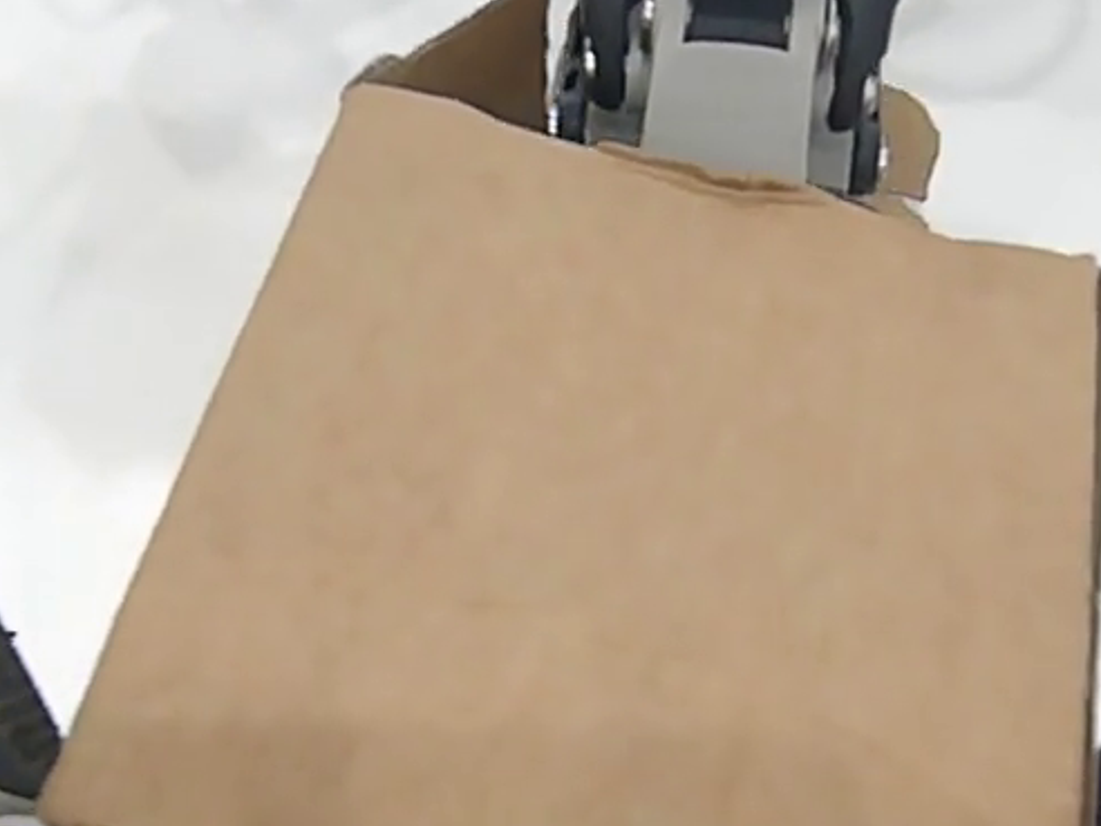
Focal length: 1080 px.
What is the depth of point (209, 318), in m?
0.197
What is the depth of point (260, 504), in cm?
9.3
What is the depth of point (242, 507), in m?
0.093
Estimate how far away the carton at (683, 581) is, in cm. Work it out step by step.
Physical span ≈ 8.3 cm
Edge pixels: (221, 380), (1089, 758)
Span in pixels = √((1089 − 221)² + (758 − 380)²) = 947 px
Distance from the camera = focal length × physical span ÷ span in pixels = 1080 × 8.3 ÷ 947 = 9.5 cm
